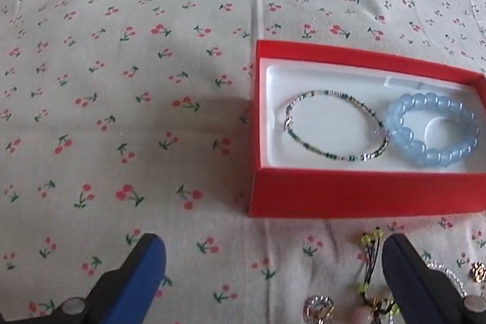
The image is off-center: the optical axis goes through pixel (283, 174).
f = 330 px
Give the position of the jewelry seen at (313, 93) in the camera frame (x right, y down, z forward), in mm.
(26, -38, 201)
